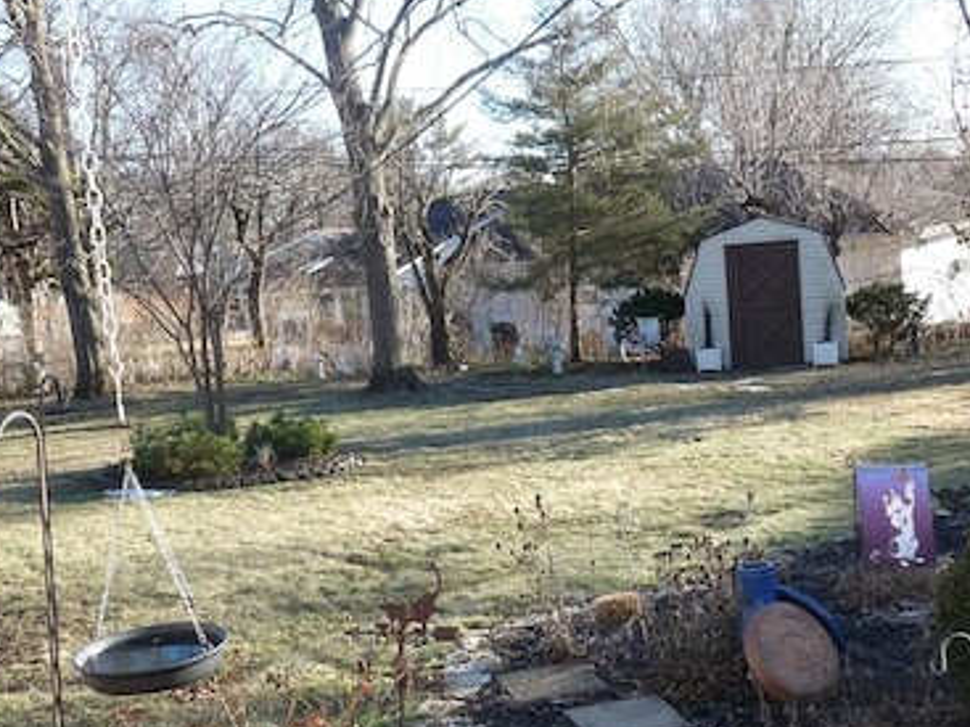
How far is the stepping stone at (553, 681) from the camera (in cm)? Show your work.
Edges: (501, 692), (602, 678)
Physical size ≈ 35.8 cm
Size in pixels = sqrt((602 - 501)^2 + (692 - 678)^2) = 102 px
Focal length ≈ 1240 px
Distance from the camera = focal length * physical size / size in pixels = 1240 * 35.8 / 102 = 435.2 cm
